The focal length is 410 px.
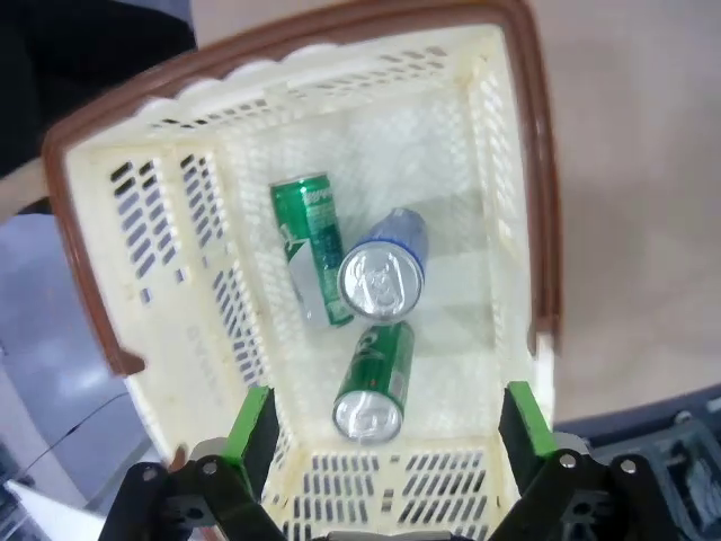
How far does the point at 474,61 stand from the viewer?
0.678ft

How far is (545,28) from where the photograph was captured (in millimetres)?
278

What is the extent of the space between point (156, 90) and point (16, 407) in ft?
10.462

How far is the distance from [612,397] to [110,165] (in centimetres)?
50.6

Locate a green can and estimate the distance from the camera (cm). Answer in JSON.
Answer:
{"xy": [313, 249], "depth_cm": 32.7}

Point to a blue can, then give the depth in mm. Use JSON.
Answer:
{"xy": [382, 276], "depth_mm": 240}

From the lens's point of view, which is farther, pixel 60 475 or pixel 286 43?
pixel 60 475

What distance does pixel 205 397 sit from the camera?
0.299 m

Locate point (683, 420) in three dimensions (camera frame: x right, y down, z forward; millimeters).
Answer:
(1351, 597, 1244)

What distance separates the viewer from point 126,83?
0.148 meters

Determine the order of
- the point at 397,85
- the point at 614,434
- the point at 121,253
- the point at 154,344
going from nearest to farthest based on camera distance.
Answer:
the point at 121,253 → the point at 154,344 → the point at 397,85 → the point at 614,434

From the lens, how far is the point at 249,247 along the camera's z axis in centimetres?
38.9

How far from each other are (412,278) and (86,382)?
2.140 m

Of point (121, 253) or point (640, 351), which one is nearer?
point (121, 253)

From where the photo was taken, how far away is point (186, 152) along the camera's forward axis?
1.014 ft

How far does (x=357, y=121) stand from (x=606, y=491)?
1.055ft

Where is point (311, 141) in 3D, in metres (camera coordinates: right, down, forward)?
(-0.042, -0.120, 0.345)

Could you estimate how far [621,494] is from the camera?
2.89 inches

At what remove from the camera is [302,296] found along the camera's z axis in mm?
345
